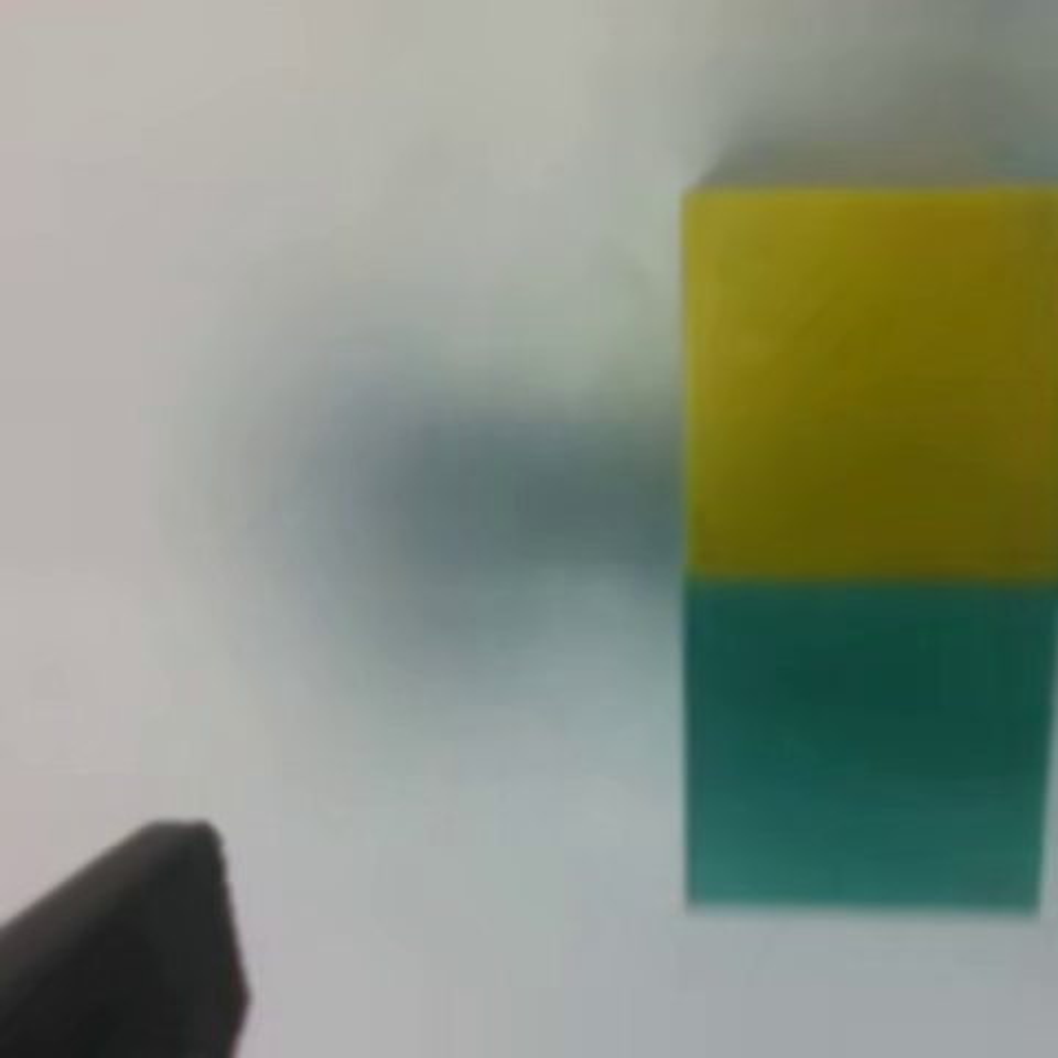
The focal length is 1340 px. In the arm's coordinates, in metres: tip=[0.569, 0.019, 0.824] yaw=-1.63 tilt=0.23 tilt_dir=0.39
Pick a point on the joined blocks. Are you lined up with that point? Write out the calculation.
Joined blocks: pixel (882, 554)
Going straight down, the gripper lands at: (747, 775)
Error right in the picture ≈ 0.014 m
Error up in the picture ≈ 0.025 m
Picture right, in the arm's axes = (cos(yaw), sin(yaw)) = (cos(-1.63), sin(-1.63)) = (-0.059, -0.998)
Picture up, in the arm's axes = (-sin(yaw), cos(yaw)) = (0.998, -0.059)
Move = error right · picture right + error up · picture up = 0.014 · (-0.059, -0.998) + 0.025 · (0.998, -0.059) = (0.024, -0.015) m
Goal = tip + move = (0.569, 0.019) + (0.024, -0.015) = (0.593, 0.004) m
Distance to move = √(0.024² + (-0.015)²) = 0.028 m
Lined up (within 0.02 m)? 0.028 ≥ 0.02, so no
